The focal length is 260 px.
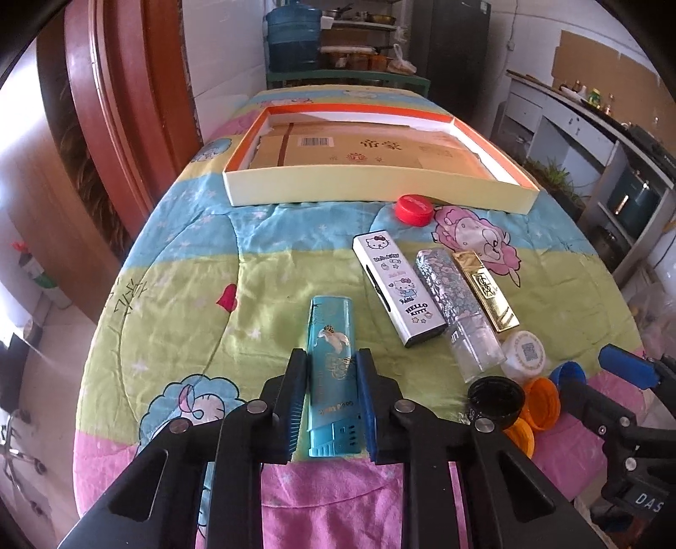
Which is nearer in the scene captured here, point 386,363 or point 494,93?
point 386,363

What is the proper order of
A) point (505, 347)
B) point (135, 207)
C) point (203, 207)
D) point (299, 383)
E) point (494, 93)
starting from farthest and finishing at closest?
point (494, 93), point (135, 207), point (203, 207), point (505, 347), point (299, 383)

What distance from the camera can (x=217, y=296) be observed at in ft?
0.484

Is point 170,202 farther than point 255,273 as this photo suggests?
Yes

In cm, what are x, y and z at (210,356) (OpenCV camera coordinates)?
(-6.5, 3.5, 12.5)

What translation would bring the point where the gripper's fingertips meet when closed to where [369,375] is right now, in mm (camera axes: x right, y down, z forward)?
(15, -1, -32)

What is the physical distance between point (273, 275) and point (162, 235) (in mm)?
119

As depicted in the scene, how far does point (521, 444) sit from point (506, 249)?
0.153 m

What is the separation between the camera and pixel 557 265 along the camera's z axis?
175 millimetres

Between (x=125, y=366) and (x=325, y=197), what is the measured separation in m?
0.191

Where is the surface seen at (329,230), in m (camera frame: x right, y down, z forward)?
(-0.003, -0.042, 0.184)

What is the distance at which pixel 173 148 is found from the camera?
0.248 metres

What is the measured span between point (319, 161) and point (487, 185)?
0.165 metres

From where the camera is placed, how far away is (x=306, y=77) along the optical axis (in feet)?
3.044

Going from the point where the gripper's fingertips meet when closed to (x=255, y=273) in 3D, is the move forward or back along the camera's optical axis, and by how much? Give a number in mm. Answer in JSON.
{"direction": "forward", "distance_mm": 28}

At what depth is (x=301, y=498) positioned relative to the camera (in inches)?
3.38

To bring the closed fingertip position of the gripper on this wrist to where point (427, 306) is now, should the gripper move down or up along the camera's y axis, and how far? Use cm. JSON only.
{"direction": "up", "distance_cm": 2.5}

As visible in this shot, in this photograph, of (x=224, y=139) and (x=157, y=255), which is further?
(x=224, y=139)

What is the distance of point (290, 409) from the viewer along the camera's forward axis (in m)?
0.079

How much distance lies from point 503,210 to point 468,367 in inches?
7.31

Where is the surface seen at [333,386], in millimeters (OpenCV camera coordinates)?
(0, 43, 110)

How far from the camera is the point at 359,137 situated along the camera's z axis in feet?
0.954

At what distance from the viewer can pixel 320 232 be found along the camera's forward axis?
7.13 inches

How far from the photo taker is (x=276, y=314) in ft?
0.465

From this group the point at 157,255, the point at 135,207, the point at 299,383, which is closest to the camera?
the point at 299,383

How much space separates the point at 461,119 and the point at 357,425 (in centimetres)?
276.3

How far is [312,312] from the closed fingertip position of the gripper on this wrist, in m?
0.025
